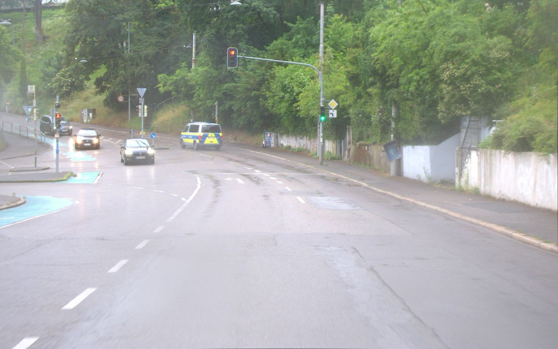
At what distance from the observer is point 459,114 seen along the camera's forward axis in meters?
35.2

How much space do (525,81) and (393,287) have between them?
982 inches

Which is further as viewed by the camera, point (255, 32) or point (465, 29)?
point (255, 32)

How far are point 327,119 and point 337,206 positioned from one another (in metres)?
28.3

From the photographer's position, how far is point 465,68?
3433 centimetres

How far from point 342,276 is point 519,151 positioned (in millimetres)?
15437

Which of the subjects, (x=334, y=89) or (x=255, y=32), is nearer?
(x=334, y=89)

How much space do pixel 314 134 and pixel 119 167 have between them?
16562 mm

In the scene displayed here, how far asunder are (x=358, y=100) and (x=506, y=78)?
20.6 m

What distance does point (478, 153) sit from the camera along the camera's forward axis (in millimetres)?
32087

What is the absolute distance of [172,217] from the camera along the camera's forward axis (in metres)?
22.7

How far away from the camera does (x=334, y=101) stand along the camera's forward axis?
57.3 m

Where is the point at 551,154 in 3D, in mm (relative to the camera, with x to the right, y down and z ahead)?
(6239, -374, 22681)

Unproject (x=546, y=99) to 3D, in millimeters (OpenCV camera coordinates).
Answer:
(8196, -2154, 30277)

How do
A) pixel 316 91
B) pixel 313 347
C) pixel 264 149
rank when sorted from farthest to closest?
pixel 264 149 > pixel 316 91 > pixel 313 347

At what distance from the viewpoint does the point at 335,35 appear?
7298 centimetres

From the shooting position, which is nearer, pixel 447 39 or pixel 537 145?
pixel 537 145

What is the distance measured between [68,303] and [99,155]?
55196 mm

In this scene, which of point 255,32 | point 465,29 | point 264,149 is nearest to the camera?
point 465,29

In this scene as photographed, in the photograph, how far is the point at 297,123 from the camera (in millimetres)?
68918

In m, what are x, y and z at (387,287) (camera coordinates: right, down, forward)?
(1.26, 1.32, 11.36)

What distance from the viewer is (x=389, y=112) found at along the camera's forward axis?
4716cm

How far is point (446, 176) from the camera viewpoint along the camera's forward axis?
38.3 m
